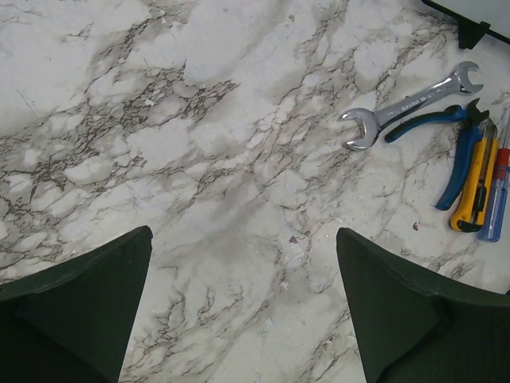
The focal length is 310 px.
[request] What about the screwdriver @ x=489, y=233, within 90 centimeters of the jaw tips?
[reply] yes
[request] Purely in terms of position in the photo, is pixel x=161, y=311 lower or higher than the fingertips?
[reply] lower
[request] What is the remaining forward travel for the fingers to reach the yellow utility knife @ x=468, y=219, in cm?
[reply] 13.0 centimeters
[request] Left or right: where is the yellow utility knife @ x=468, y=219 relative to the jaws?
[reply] right
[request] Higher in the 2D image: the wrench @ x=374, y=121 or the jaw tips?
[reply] the wrench @ x=374, y=121
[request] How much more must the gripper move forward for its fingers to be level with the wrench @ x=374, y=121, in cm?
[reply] 20.8 centimeters
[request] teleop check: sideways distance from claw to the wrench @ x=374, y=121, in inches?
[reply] right: 5.5 inches
